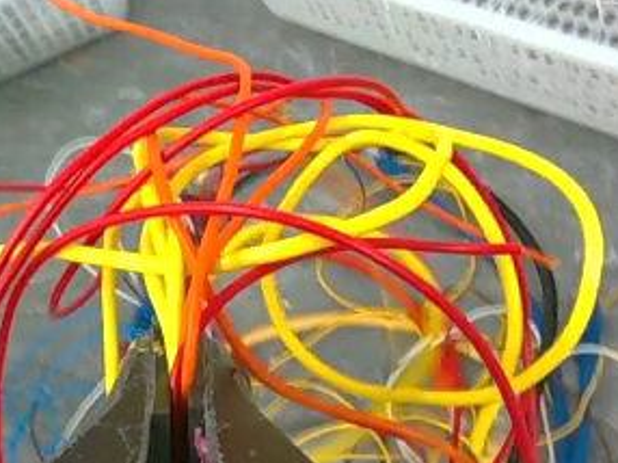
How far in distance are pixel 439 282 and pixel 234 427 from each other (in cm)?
38.2

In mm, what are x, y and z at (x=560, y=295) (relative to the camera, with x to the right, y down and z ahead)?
(129, 33, 461)

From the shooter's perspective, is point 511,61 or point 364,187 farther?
point 364,187

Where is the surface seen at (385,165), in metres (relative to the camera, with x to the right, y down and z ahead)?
(0.043, -0.038, 0.504)

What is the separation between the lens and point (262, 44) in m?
0.577

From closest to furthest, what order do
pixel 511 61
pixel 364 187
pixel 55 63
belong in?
pixel 511 61 < pixel 364 187 < pixel 55 63

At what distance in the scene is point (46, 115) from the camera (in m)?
0.573

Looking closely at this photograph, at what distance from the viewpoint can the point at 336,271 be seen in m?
0.484

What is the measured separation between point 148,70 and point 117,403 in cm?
50.0

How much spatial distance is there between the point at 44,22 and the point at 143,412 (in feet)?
1.621

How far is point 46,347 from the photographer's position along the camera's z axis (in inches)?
19.06

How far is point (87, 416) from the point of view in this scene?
18.10 inches

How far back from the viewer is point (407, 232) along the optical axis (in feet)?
1.595

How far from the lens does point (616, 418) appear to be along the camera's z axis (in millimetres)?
425

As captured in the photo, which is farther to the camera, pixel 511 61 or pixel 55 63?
pixel 55 63

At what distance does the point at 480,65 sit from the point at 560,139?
0.065 meters

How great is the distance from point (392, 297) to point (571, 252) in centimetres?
9.8

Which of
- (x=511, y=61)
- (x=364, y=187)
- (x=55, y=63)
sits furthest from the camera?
(x=55, y=63)

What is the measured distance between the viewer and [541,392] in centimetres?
42.4

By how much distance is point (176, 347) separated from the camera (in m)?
0.131

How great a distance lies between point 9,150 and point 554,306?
361 millimetres

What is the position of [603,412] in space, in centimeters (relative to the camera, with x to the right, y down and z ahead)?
(14.0, 8.7, 42.7)
